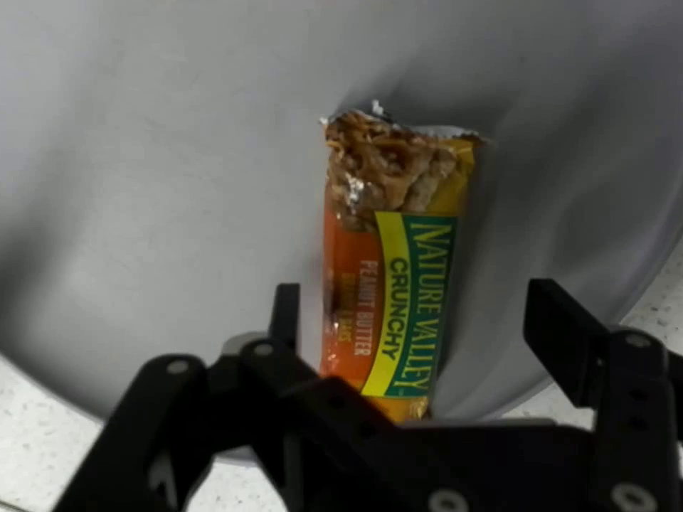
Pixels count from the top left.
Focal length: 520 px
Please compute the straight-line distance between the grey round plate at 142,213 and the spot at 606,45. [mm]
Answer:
159 mm
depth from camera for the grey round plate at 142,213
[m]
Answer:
0.178 m
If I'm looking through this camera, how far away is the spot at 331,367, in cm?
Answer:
17.7 cm
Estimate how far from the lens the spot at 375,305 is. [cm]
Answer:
16.7 cm
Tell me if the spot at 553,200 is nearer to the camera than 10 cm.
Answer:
No
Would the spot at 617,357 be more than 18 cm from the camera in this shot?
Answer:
No
